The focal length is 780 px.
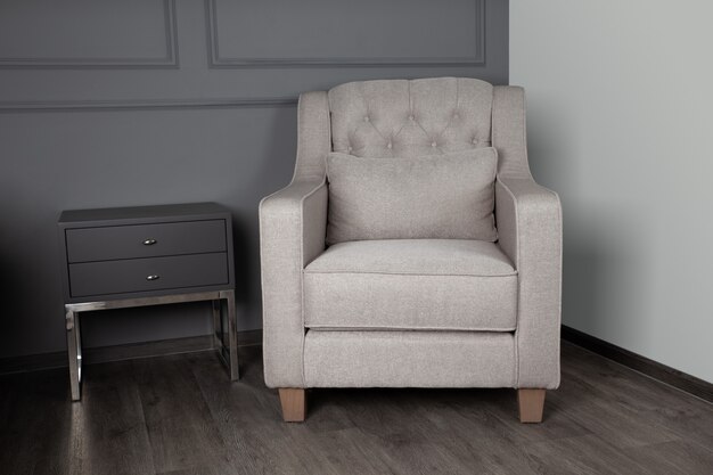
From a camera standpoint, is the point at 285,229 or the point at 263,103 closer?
the point at 285,229

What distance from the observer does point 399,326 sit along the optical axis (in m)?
1.96

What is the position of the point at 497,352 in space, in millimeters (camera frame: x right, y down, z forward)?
(354, 289, 1949)

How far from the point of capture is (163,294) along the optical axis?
7.74 ft

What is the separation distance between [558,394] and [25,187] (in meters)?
1.78

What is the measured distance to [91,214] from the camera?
7.92 feet

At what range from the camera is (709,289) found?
6.96 ft

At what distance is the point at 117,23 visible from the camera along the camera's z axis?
2.54m

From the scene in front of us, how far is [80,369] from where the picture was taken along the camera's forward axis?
243 centimetres

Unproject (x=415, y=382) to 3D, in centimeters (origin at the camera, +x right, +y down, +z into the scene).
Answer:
(15, 37, 199)

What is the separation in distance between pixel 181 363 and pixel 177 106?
34.3 inches

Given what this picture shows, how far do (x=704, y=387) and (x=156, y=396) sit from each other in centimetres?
155

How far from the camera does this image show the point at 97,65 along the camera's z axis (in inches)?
99.7

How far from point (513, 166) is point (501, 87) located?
0.30 meters

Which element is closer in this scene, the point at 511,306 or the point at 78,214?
the point at 511,306

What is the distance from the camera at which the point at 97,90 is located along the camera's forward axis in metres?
2.55

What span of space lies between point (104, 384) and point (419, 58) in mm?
1598

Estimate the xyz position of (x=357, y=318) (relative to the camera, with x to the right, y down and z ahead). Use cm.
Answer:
(0, 20, 196)

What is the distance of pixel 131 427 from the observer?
6.72 feet

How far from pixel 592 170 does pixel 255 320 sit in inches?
50.5
